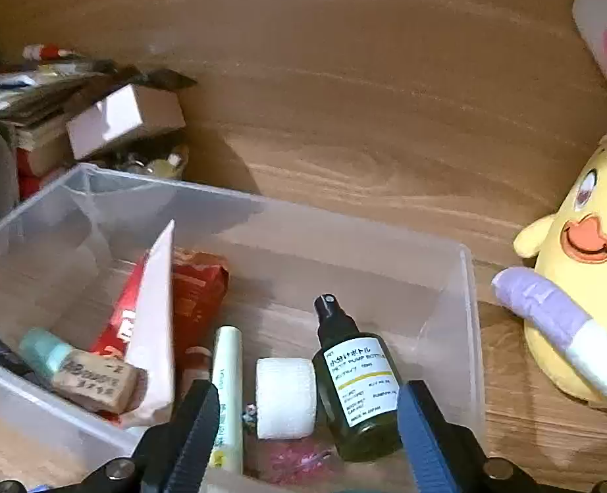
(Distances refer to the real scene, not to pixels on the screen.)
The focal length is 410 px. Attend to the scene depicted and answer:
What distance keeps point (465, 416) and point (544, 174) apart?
0.231m

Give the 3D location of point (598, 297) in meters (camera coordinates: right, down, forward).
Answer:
(0.153, 0.022, 0.170)

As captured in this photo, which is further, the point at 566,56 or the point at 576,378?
the point at 566,56

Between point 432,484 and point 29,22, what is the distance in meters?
0.494

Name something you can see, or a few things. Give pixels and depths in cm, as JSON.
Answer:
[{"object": "bin", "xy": [471, 314], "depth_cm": 16.8}]

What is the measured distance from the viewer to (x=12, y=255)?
0.196 m

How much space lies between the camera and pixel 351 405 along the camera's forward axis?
16.4 centimetres

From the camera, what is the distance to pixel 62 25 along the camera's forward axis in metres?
0.309

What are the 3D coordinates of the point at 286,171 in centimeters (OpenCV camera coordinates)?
(-1.5, -6.4, 34.1)

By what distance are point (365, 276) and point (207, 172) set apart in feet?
0.627

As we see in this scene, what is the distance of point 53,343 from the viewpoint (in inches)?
7.26

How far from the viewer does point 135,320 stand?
0.204 metres

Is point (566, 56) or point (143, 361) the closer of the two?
point (143, 361)

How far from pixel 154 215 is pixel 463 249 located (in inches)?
7.50

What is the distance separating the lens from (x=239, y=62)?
30.1 centimetres

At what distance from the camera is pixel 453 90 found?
26.9cm

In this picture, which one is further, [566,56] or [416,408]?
[566,56]

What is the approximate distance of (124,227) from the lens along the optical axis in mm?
267
